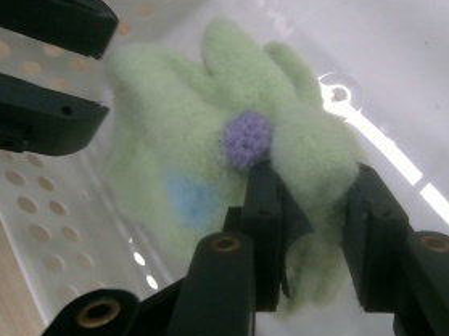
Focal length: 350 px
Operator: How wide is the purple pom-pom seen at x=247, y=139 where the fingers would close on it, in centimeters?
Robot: 1.4 centimeters, roughly.
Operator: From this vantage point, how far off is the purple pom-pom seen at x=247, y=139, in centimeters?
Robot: It's about 8.9 centimeters away.
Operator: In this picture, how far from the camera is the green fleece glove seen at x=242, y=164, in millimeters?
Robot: Roughly 90 millimeters.
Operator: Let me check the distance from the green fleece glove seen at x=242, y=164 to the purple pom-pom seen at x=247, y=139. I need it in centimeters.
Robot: Estimated: 0.7 centimeters.
